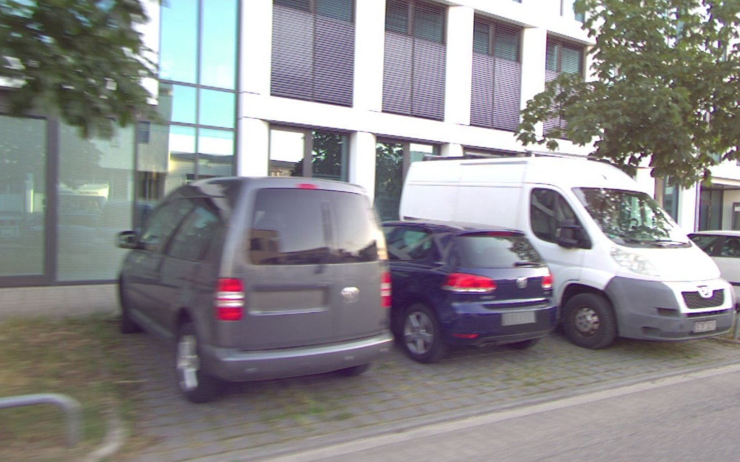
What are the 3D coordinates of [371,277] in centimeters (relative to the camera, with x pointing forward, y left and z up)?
(457, -1, -38)

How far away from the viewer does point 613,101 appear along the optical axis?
26.9ft

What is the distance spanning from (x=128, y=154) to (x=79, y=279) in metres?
2.44

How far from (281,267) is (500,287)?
257 cm

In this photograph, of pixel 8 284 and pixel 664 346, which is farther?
pixel 8 284

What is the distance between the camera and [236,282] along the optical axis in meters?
3.85

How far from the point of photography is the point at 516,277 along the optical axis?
5657mm

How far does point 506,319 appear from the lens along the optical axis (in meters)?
5.52

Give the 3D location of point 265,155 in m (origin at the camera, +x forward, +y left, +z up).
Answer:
(11.41, 2.28, 1.57)

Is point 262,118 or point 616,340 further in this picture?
point 262,118

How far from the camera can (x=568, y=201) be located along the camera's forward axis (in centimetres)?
695

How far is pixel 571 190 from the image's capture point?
705 cm

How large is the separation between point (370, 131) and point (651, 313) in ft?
25.7

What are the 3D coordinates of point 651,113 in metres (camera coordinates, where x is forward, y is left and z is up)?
(7.66, -4.01, 1.61)

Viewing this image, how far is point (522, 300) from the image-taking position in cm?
559

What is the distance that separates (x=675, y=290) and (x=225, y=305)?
5.18 meters

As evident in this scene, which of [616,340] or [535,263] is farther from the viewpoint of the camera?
[616,340]

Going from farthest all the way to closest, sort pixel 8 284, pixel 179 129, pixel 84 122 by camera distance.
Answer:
pixel 179 129
pixel 8 284
pixel 84 122

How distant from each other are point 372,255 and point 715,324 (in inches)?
187

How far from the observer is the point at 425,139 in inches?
536

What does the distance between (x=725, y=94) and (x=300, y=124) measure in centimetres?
788

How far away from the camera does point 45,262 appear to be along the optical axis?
9.43 metres

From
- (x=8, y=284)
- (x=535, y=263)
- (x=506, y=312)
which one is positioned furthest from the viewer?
(x=8, y=284)
